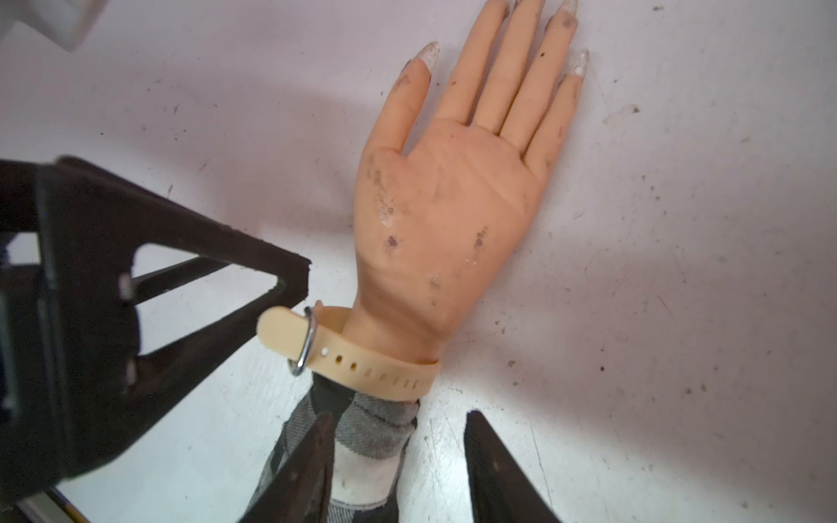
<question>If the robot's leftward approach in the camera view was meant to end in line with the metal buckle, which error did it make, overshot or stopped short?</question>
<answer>stopped short</answer>
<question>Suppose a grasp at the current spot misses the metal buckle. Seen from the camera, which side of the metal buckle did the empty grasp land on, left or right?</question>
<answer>right</answer>
